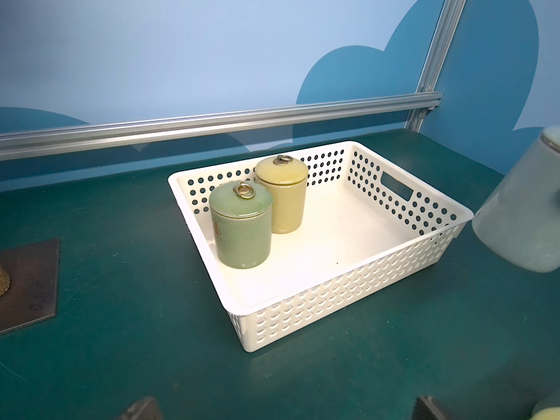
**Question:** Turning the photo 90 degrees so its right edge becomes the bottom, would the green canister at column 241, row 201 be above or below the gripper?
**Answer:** above

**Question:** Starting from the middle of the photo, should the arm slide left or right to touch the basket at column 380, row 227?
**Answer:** right

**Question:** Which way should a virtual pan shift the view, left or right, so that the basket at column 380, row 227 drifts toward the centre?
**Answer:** right

